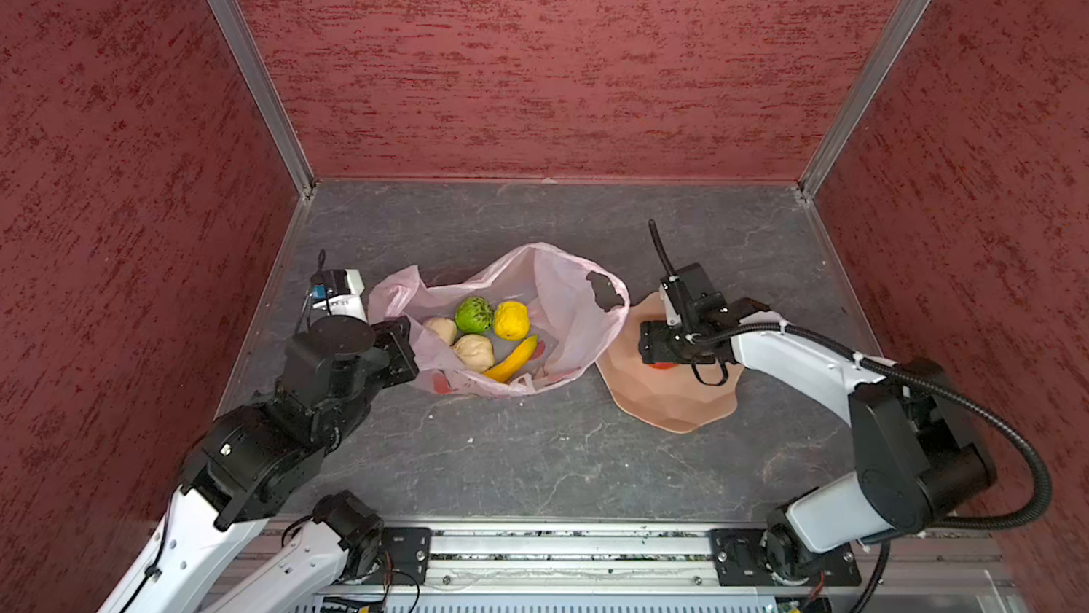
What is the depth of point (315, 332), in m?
0.470
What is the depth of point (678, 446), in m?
0.863
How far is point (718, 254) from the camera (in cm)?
112.0
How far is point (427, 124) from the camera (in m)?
1.146
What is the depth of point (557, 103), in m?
1.102
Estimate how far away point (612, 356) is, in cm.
93.0
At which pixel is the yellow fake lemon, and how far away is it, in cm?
(511, 318), 94.5 cm
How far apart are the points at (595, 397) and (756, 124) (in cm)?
68.0
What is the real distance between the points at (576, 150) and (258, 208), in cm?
68.3
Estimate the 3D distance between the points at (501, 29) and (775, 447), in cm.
86.2
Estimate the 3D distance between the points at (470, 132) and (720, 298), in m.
0.660
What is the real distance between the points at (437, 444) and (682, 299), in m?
0.465
